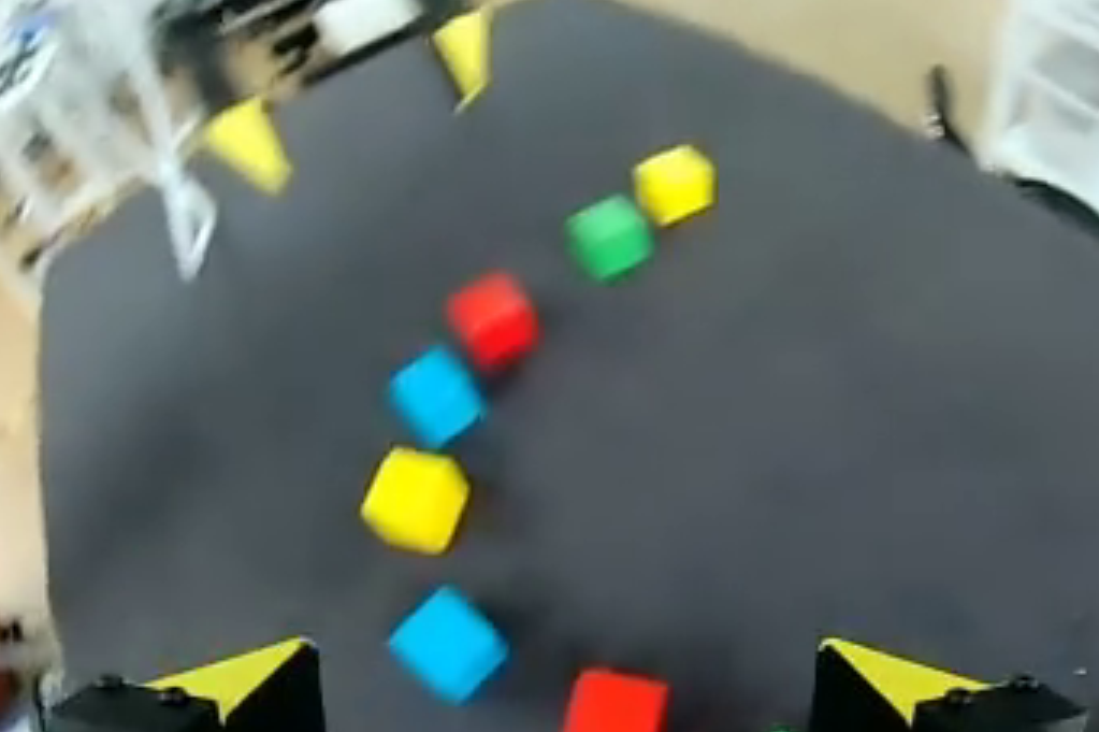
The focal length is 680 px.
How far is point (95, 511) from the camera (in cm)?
33.7
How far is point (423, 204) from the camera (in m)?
0.46
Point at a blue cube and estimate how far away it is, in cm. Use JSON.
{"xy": [446, 643], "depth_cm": 24.3}
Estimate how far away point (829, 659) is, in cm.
10.0
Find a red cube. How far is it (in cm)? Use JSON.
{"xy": [617, 711], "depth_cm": 22.0}
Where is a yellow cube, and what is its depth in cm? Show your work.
Location: (417, 498)
Edges: (370, 482), (458, 515)
Apparent size = √((458 - 370)² + (515 - 482)²) = 94 px
Real size ≈ 4.1 cm
Distance = focal length · real size / apparent size = 680 · 4.1 / 94 = 29.7 cm
